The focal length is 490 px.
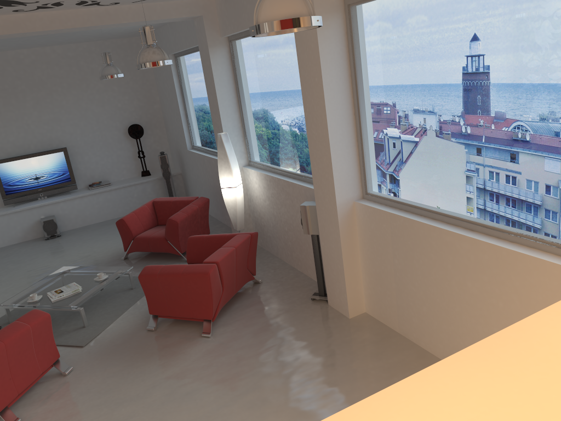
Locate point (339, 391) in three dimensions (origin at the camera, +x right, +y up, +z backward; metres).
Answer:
(0.47, -1.45, -3.89)

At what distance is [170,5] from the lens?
6216mm

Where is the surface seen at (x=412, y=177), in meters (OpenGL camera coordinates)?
(1.09, 0.27, -4.02)

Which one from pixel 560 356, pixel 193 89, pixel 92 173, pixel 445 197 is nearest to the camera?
pixel 560 356

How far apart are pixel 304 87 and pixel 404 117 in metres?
1.07

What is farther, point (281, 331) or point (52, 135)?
point (52, 135)

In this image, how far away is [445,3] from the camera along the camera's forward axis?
10.8ft

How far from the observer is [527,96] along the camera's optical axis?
292cm

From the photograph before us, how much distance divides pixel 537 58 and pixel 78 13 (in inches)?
201

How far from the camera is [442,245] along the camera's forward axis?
12.2ft

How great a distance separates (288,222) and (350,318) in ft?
5.47

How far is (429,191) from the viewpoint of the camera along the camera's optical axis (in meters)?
3.88

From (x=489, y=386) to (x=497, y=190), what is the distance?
2.38 meters

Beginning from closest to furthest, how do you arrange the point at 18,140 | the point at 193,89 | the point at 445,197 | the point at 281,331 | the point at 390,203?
the point at 445,197
the point at 390,203
the point at 281,331
the point at 193,89
the point at 18,140

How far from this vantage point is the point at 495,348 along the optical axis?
1319 millimetres

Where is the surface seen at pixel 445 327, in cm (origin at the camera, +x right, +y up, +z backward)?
(134, -95, -393)

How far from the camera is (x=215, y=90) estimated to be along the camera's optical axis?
673 cm

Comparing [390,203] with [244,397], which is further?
[390,203]

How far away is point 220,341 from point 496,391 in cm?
396

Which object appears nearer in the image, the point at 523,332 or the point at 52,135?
the point at 523,332

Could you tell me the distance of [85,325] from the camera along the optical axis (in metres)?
5.55

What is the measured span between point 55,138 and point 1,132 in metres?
0.94

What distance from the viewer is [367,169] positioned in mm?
4563
